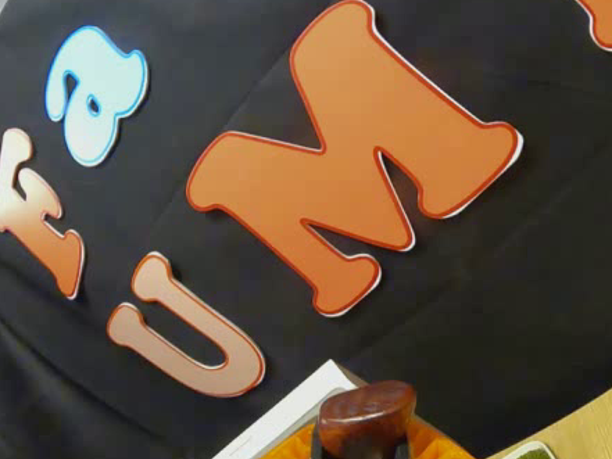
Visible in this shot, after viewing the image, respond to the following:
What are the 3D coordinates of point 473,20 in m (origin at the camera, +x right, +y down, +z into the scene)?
(0.180, -0.265, 0.417)

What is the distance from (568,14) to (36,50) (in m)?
0.838

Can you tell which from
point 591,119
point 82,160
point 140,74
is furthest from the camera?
point 82,160

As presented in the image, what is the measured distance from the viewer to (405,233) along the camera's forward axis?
525mm

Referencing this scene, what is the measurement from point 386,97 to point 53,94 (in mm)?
572

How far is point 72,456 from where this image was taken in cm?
72.8

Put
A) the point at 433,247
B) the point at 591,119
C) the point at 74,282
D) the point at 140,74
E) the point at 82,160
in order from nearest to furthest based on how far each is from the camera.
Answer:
the point at 591,119
the point at 433,247
the point at 140,74
the point at 82,160
the point at 74,282

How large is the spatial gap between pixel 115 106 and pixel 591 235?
0.688m

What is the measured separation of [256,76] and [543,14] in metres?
0.353

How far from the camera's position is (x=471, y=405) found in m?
0.591

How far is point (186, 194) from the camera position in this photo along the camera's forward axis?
23.87 inches

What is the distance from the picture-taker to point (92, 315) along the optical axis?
79.2 cm

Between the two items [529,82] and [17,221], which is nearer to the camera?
[529,82]

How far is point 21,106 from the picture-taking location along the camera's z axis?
2.273ft

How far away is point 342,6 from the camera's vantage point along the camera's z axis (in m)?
0.455

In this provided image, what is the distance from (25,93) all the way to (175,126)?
0.386m

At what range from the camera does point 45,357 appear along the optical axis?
34.79 inches

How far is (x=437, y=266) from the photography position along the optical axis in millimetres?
531

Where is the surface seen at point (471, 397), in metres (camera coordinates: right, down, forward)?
(0.239, 0.285, 0.585)

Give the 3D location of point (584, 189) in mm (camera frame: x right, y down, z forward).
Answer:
(320, -53, 440)

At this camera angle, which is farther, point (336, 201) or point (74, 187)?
point (74, 187)

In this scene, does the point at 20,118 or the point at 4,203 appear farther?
the point at 4,203

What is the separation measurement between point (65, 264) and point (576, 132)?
863 mm
